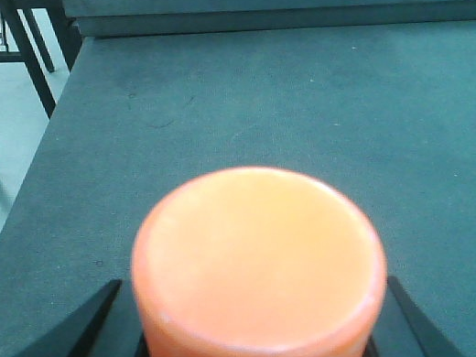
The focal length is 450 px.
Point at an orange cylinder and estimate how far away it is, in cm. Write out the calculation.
Position in the image: (258, 254)
Opposite edges: (134, 292), (384, 292)
Apparent span = 384 − 134 = 250 px
True span ≈ 4.4 cm
Depth = focal length × true span / apparent span = 450 × 4.4 / 250 = 7.9 cm
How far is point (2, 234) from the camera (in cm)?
53.6
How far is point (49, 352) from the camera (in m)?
0.081
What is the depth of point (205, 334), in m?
0.074
